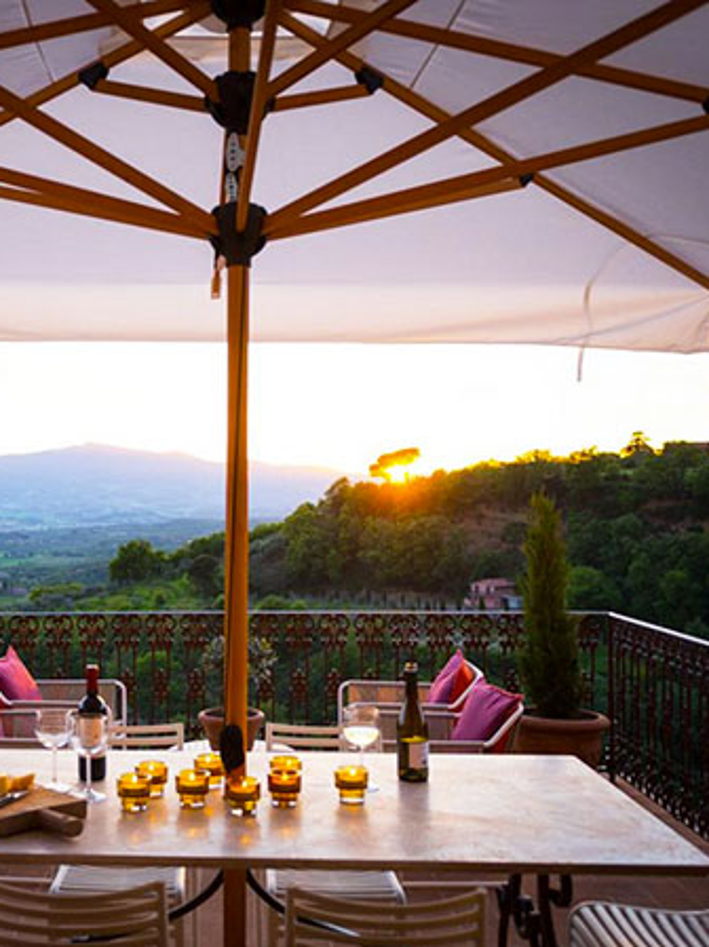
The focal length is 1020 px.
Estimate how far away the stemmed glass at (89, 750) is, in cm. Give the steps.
Opposite edges: (92, 715), (89, 799)
Real size ≈ 25.0 cm
Size in pixels = sqrt((92 - 89)^2 + (799 - 715)^2) = 84 px
Distance from the camera = focal length * real size / size in pixels = 1020 * 25.0 / 84 = 303.6 cm
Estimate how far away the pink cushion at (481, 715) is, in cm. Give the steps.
Opposite edges: (494, 684), (467, 742)
Real size ≈ 28.1 cm
Size in pixels = sqrt((494 - 467)^2 + (742 - 684)^2) = 64 px
Distance from the camera = focal length * real size / size in pixels = 1020 * 28.1 / 64 = 447.8 cm
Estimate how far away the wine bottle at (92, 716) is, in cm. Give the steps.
Opposite edges: (92, 663), (92, 785)
Real size ≈ 36.7 cm
Size in pixels = 785 - 663 = 122 px
Distance from the camera = focal length * real size / size in pixels = 1020 * 36.7 / 122 = 306.8 cm
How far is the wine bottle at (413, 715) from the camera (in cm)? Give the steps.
Opposite edges: (413, 662), (412, 783)
Real size ≈ 38.2 cm
Size in pixels = sqrt((413 - 412)^2 + (783 - 662)^2) = 121 px
Distance from the camera = focal length * real size / size in pixels = 1020 * 38.2 / 121 = 322.0 cm
